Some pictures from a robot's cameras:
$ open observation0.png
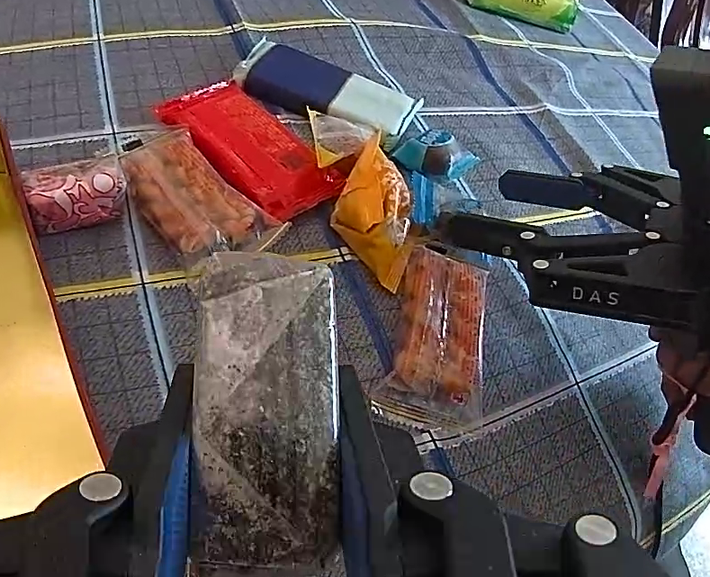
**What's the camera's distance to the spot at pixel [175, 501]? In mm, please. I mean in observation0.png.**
77 mm

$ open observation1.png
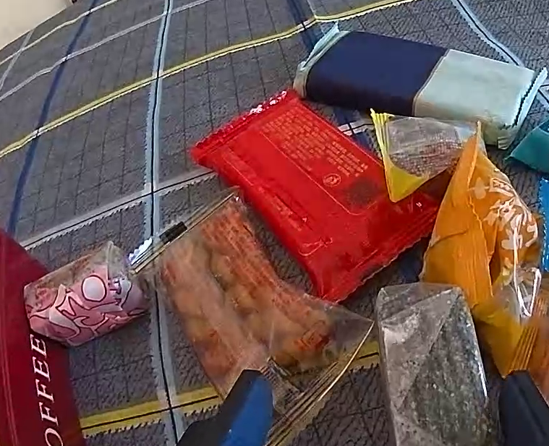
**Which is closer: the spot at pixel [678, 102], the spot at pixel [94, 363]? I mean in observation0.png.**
the spot at pixel [678, 102]

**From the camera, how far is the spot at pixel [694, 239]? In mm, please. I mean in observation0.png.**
195 mm

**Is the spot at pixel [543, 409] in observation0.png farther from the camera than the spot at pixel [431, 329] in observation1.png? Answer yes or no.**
yes

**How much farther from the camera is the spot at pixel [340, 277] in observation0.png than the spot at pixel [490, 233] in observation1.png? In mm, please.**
161 mm

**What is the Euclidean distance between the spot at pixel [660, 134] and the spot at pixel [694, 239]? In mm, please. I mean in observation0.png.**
376 mm

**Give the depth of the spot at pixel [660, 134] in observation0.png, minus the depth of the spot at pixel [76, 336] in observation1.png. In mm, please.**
327 mm

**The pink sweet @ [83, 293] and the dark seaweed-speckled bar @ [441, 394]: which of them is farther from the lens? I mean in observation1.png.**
the pink sweet

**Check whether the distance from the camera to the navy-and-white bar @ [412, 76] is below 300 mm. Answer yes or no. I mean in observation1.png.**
yes

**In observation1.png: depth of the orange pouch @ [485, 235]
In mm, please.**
123 mm

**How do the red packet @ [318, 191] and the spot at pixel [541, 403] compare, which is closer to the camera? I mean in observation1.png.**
the spot at pixel [541, 403]

